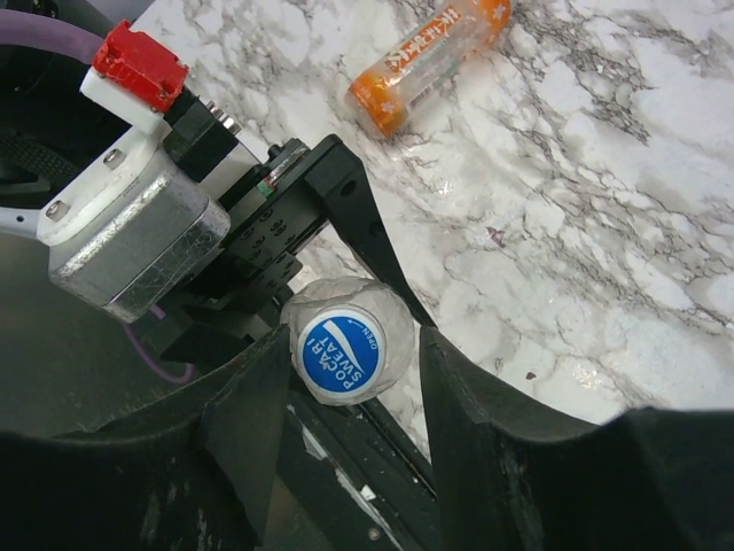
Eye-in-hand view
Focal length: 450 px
After exchanging the positions of the bottle near x=383, y=96 and the cap near x=340, y=352, would the camera see the cap near x=340, y=352 as the nearer of the two? no
Were both items moved onto the same ray from the camera without changing their distances, which would be the occluder, the cap near x=340, y=352 or the bottle near x=383, y=96? the cap
If the photo were rotated 90 degrees clockwise, which would be further left: the bottle near x=383, y=96 or the cap near x=340, y=352? the cap
If you pan a magnifier upward starting at the photo's bottom edge, which of the bottle near x=383, y=96 or the cap near x=340, y=352 does it pass over first? the cap
